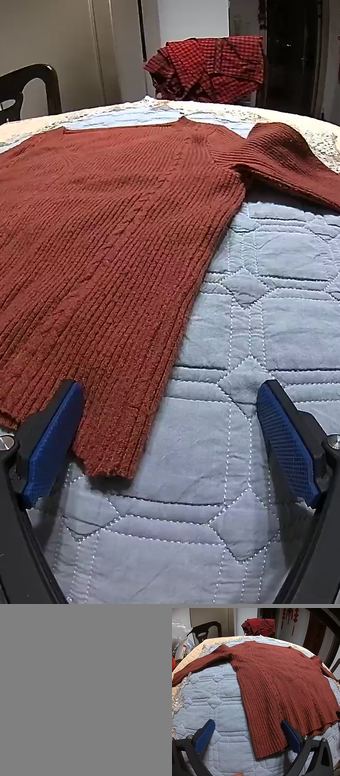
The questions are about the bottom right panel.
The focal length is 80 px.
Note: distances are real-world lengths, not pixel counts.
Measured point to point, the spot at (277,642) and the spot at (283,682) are 40.5 centimeters apart.
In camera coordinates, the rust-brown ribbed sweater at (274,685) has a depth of 14.7 centimeters.
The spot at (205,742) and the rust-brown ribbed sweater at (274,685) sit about 14.3 centimeters from each other.
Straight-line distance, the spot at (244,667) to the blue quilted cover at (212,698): 9.9 centimeters.
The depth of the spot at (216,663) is 19.6 centimeters.
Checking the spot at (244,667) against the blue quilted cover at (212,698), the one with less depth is the blue quilted cover at (212,698).
